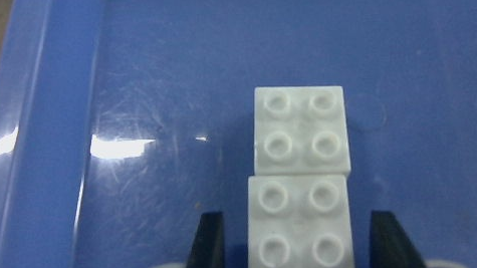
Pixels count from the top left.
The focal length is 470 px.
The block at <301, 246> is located 1.9 cm from the end effector's fingertips.
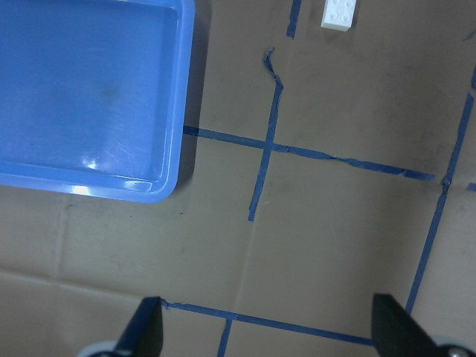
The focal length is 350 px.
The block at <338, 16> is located 35.5 cm from the end effector's fingertips.
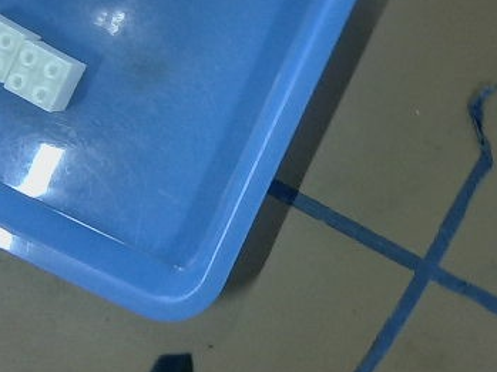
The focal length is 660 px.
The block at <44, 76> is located 30.8 cm from the end effector's fingertips.
